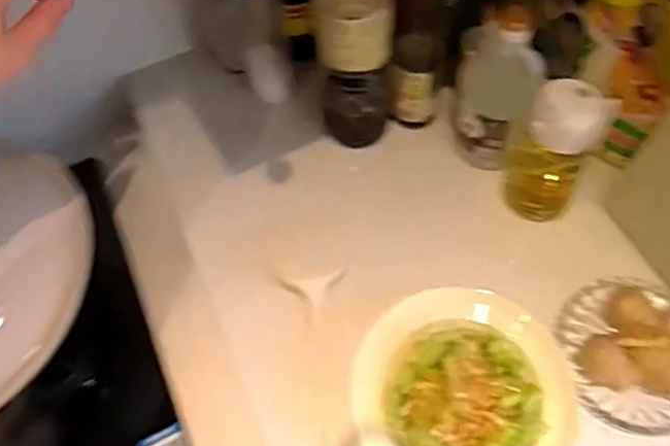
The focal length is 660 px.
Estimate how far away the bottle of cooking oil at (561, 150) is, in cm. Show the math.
Endpoints: (588, 83), (515, 213)
Physical span ≈ 15.2 cm
Apparent span = √((588 − 515)² + (213 − 83)²) = 149 px
Depth = focal length × physical span ÷ apparent span = 660 × 15.2 ÷ 149 = 67.3 cm
